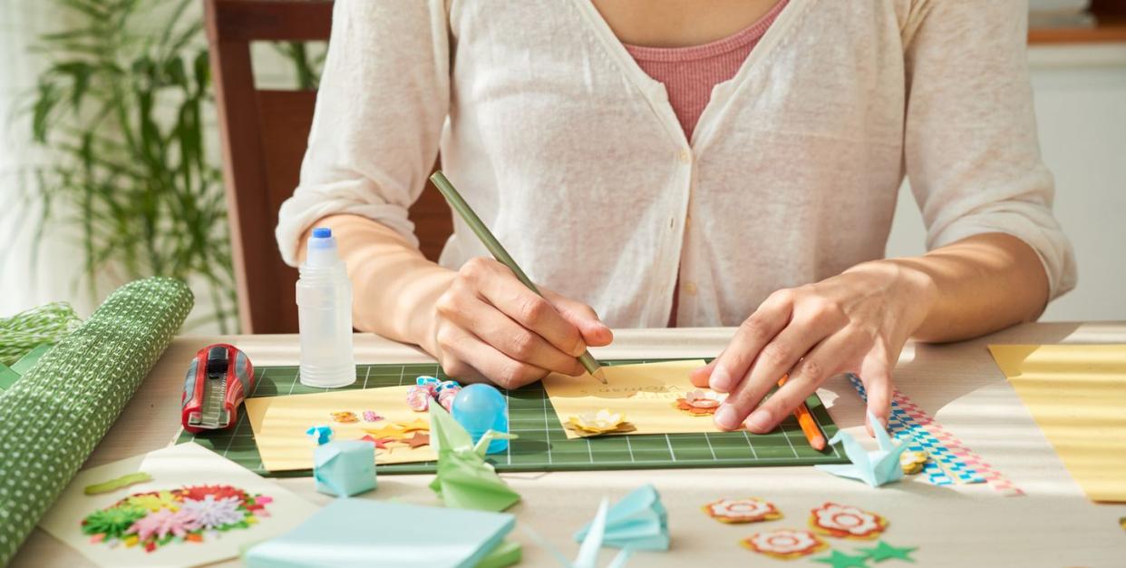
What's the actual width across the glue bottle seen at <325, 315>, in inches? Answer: About 1.4 inches, judging by the image.
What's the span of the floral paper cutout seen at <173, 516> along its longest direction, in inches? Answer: 4.2 inches.
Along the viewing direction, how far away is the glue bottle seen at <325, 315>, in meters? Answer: Roughly 1.184 meters.
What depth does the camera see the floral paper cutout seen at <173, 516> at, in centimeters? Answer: Roughly 97.4 centimeters from the viewpoint.
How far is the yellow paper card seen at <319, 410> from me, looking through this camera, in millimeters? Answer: About 1132 millimeters from the camera.
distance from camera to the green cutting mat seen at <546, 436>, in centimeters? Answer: Estimated at 108.9 centimeters.
